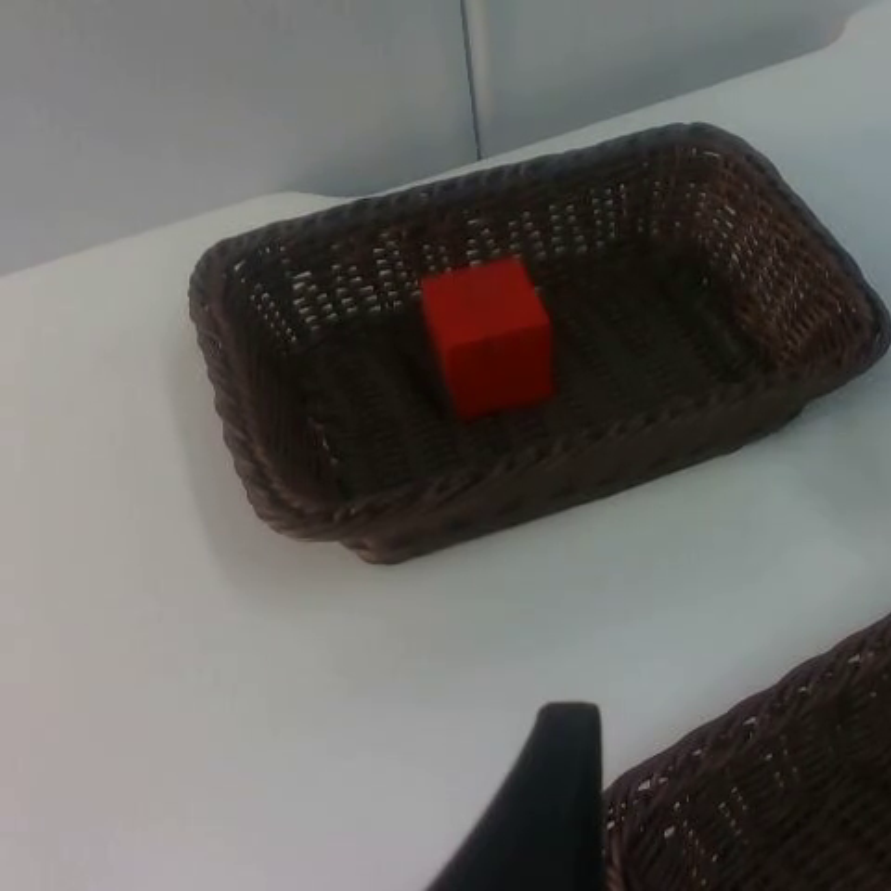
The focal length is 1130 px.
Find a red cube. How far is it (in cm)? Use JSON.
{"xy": [485, 314], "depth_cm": 51.4}
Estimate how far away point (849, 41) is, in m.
0.781
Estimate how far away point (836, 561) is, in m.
0.515
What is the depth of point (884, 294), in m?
0.625
